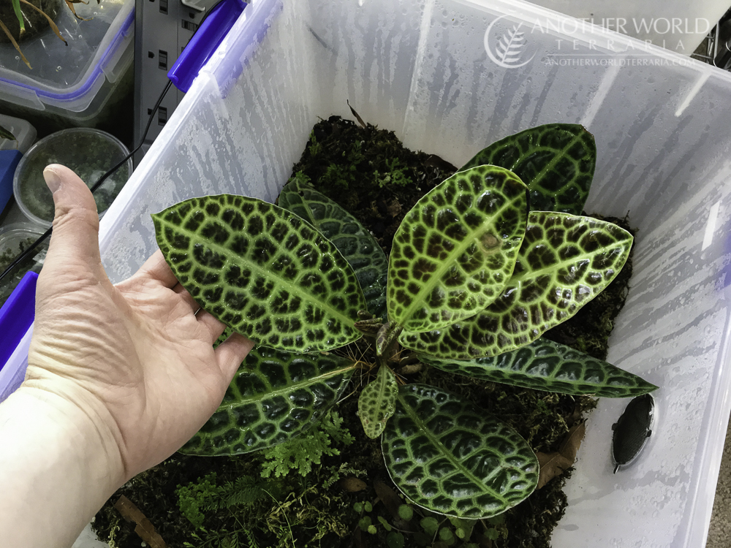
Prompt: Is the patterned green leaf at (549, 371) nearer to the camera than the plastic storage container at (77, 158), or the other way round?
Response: the patterned green leaf

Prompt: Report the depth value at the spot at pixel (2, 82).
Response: 24.6 inches

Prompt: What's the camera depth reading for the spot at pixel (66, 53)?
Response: 25.6 inches

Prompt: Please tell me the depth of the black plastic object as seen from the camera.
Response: 19.3 inches

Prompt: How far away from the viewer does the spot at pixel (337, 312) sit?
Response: 17.4 inches

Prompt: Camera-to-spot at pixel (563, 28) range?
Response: 18.8 inches

